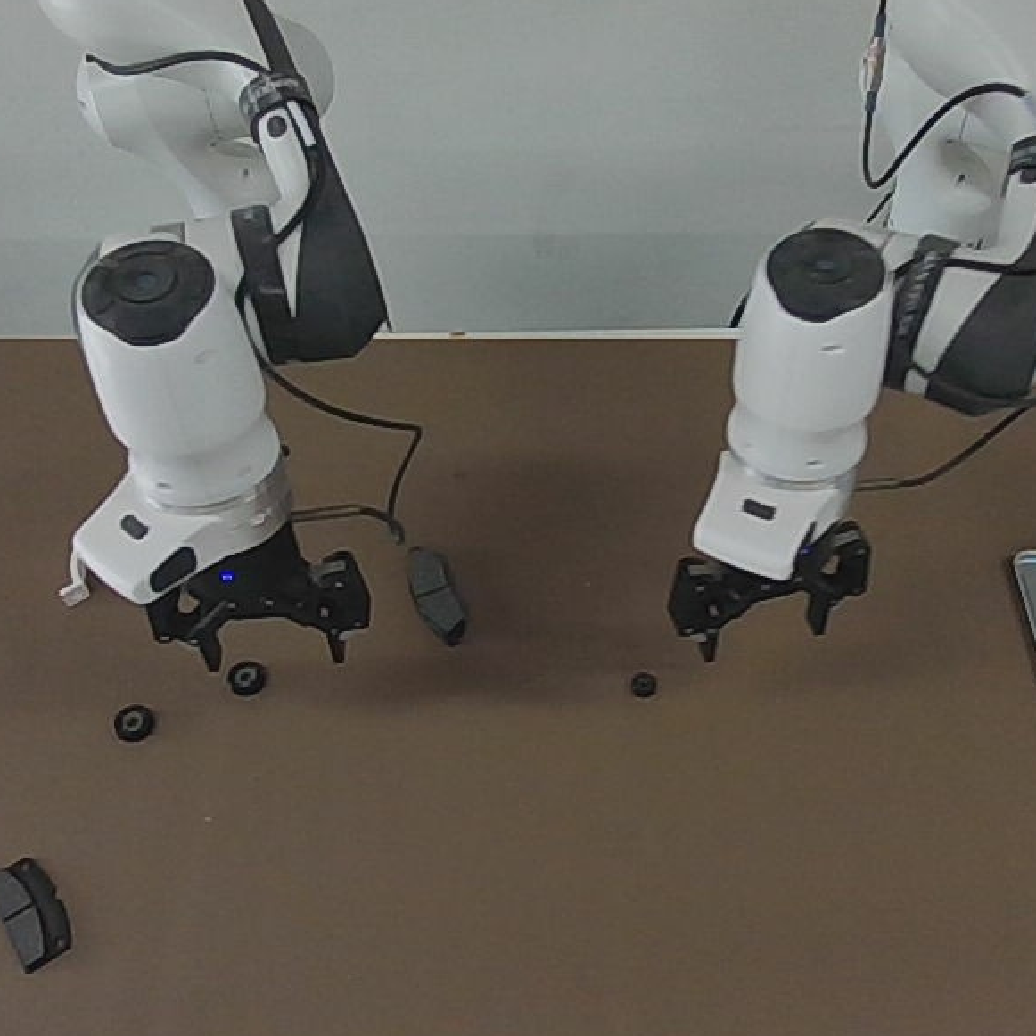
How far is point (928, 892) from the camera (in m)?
0.88
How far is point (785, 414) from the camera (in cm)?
64.3
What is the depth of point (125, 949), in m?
0.84
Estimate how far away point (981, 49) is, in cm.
70.3
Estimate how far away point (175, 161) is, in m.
1.14
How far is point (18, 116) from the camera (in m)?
1.68
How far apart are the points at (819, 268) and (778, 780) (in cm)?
48.3
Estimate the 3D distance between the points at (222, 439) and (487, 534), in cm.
47.3
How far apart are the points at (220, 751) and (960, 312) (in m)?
0.69
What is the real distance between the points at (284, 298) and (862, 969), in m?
0.64
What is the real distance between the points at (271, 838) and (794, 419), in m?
0.56
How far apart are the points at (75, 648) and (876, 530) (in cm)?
76.7
